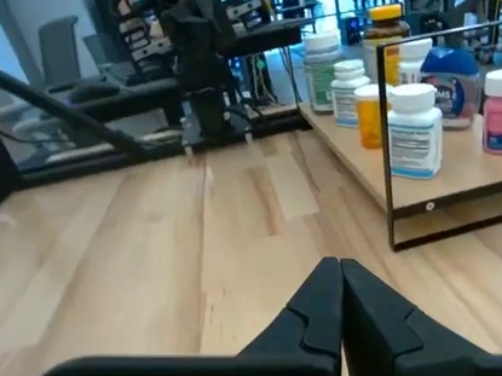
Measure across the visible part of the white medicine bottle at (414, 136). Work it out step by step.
Real size ~ 8.9 cm
Endpoints: (414, 84), (414, 178)
Size in the image = 178 - 84 = 94 px
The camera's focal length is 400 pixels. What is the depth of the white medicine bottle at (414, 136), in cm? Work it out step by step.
Depth = focal length * real size / size in the image = 400 * 8.9 / 94 = 37.9 cm
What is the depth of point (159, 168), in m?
0.661
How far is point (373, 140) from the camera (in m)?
0.466
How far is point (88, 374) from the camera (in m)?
0.035
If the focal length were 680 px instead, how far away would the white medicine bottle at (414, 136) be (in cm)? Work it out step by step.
Depth = focal length * real size / size in the image = 680 * 8.9 / 94 = 64.4 cm
